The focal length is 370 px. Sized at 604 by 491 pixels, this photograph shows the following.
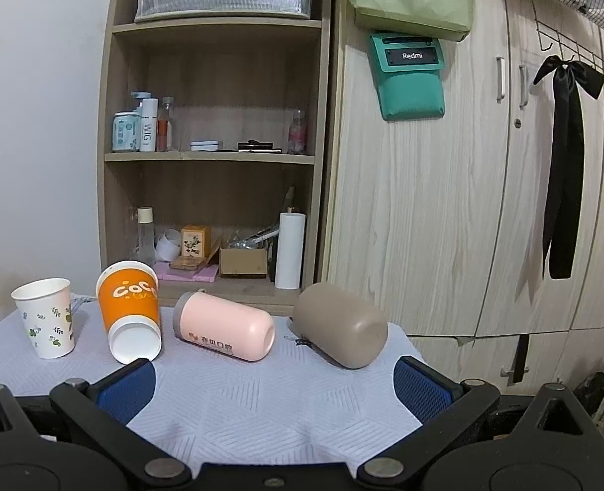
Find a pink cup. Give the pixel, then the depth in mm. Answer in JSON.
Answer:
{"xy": [225, 333], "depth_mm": 397}

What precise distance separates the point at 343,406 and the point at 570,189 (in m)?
0.653

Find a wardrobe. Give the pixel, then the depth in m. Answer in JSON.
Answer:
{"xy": [477, 206], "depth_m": 0.736}

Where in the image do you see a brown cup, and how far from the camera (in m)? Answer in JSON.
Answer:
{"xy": [339, 326], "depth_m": 0.407}

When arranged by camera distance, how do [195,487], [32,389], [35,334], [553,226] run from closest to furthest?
1. [195,487]
2. [32,389]
3. [35,334]
4. [553,226]

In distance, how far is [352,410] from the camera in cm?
33.9

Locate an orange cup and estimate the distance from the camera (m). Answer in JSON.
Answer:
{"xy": [131, 311], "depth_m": 0.370}

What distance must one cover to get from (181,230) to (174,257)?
3.11 inches

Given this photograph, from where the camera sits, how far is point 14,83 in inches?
36.21

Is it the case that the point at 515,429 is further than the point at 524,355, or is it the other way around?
the point at 524,355

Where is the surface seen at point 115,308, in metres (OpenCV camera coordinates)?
(-0.211, 0.069, 0.377)

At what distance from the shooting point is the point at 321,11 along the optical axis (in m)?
0.693

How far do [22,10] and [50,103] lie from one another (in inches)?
17.30

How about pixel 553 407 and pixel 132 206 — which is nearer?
pixel 553 407

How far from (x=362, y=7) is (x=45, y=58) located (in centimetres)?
106.0

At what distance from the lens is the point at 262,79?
3.132 feet

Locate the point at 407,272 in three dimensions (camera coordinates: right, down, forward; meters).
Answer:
(0.223, 0.054, 0.759)

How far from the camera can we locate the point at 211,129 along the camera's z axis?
97.9 centimetres

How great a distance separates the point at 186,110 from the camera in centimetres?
95.9

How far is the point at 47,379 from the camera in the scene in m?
0.305

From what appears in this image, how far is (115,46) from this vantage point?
67.5 cm
